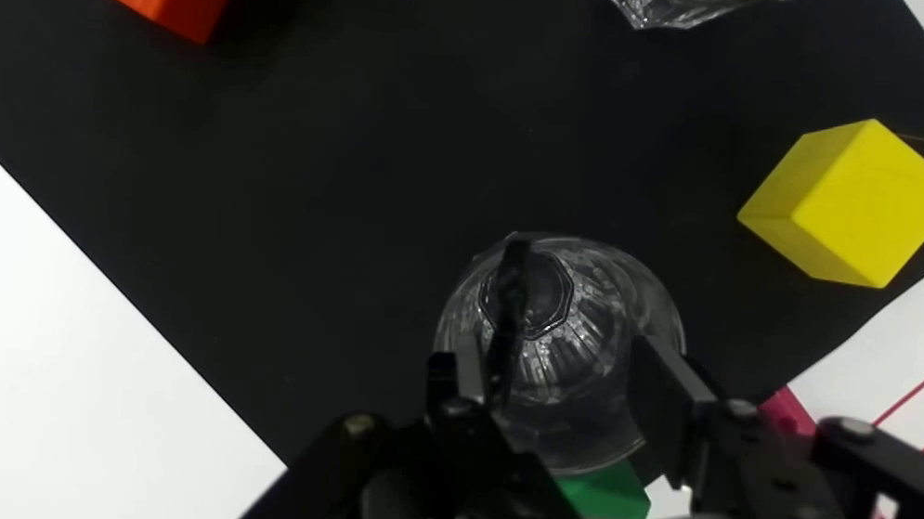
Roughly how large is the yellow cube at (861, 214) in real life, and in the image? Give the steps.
True span ≈ 6.7 cm
Edges: (787, 154), (912, 255)
Span in the image = sqrt((912 - 787)^2 + (255 - 154)^2) = 161 px
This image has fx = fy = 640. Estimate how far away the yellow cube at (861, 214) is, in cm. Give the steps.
Distance = focal length * true span / span in the image = 640 * 6.7 / 161 = 26.6 cm
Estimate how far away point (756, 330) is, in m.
0.317
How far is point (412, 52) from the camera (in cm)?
30.0
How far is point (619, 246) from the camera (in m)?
0.313
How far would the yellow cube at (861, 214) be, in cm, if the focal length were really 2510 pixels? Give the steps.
Distance = focal length * true span / span in the image = 2510 * 6.7 / 161 = 104.5 cm
